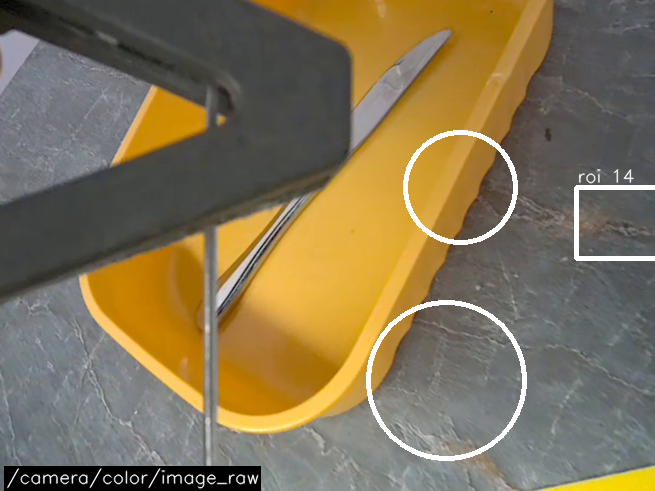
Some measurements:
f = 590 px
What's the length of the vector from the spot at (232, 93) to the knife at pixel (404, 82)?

250 mm.

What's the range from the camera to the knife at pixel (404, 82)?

310 mm.

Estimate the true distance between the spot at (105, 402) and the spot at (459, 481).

194 mm.

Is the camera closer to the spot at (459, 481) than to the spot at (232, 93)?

No.

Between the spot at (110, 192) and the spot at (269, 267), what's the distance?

244 mm.

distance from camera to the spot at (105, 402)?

328 mm.

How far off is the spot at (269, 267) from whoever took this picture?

310 mm.

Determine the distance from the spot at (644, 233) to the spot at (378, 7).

169 mm.

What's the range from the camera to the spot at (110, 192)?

66 mm.

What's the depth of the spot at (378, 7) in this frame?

334 mm.

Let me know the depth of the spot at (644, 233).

259 mm.

